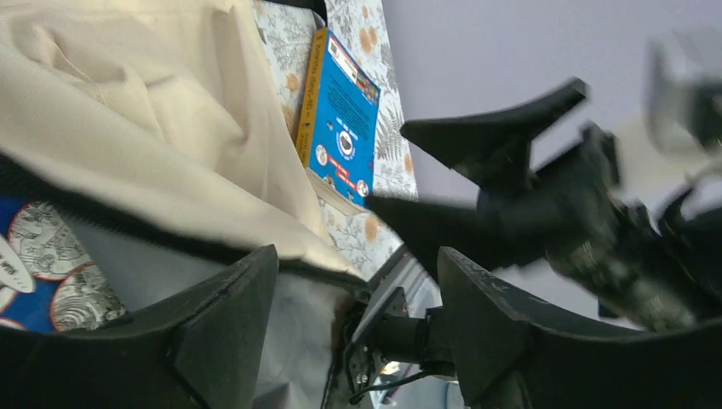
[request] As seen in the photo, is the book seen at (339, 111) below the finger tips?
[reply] no
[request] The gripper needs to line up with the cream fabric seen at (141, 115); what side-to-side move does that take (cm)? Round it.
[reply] left: 11 cm
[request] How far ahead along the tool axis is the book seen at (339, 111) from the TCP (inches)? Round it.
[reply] 12 in
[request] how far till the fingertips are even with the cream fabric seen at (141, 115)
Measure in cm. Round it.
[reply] 7 cm
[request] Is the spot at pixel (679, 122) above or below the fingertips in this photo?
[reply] above
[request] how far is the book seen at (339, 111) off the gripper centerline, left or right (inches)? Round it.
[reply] left: 1 in
